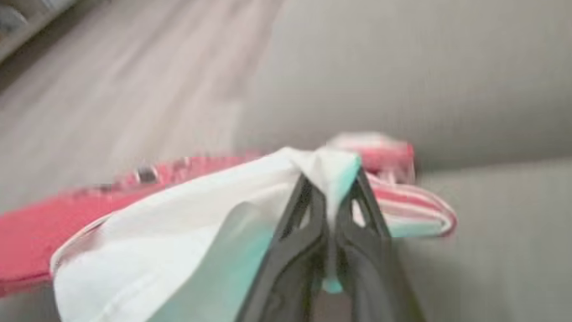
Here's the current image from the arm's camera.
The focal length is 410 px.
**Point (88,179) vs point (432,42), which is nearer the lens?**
point (432,42)

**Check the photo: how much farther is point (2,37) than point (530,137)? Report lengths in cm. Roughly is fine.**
approximately 190 cm

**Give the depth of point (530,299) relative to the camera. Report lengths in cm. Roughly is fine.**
approximately 22 cm

